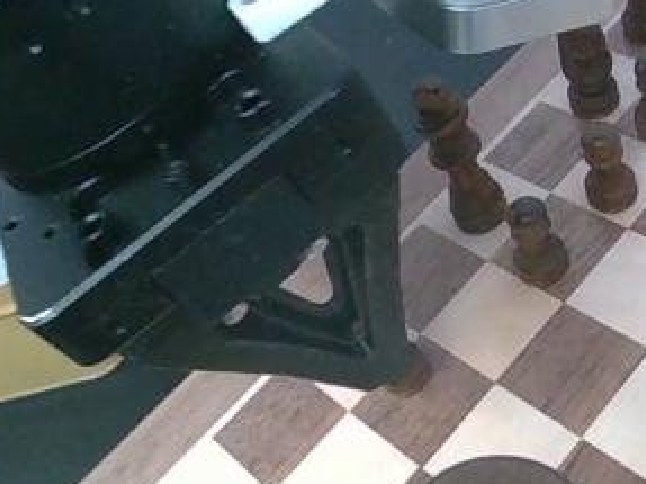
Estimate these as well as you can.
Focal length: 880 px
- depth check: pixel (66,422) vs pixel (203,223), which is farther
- pixel (66,422)
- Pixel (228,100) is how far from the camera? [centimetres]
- approx. 15.3 centimeters
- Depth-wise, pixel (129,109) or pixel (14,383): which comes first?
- pixel (129,109)
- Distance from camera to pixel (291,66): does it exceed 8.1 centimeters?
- yes
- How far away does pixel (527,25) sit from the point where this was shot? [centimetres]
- approx. 16.9 centimeters
